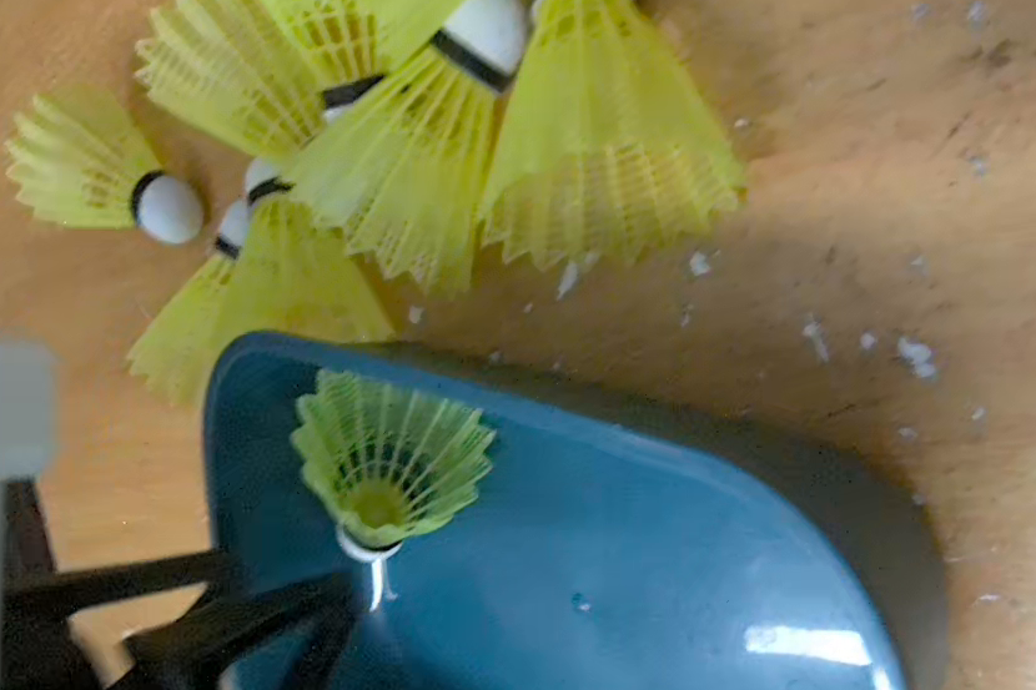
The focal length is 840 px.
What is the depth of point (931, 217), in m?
0.183
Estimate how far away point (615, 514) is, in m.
0.255
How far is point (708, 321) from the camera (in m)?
0.223
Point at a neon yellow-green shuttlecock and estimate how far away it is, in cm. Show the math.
Pixel: (392, 449)
Edge pixels: (293, 442), (476, 493)
Size in the image = √((476 - 293)² + (493 - 442)²) = 190 px
True size ≈ 6.4 cm
Depth = focal length × true size / size in the image = 840 × 6.4 / 190 = 28.3 cm
